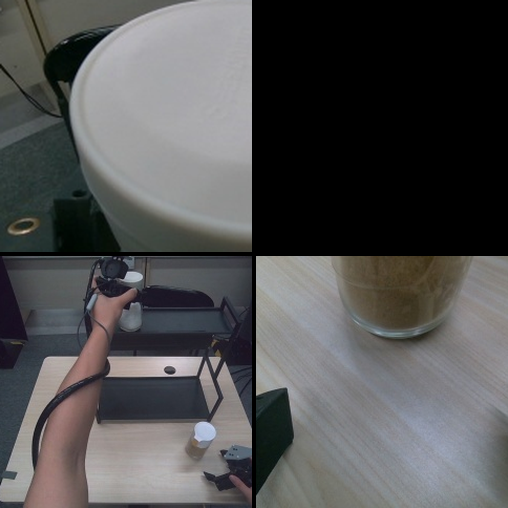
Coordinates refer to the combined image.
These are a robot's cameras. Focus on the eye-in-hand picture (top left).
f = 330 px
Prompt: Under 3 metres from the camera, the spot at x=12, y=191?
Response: Yes

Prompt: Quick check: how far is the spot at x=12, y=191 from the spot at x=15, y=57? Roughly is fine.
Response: 0.5 metres

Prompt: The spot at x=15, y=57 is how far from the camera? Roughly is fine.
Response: 1.4 metres

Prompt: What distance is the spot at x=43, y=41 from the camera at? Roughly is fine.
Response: 1.4 metres

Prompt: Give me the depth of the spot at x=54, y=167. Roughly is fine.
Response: 1.4 metres

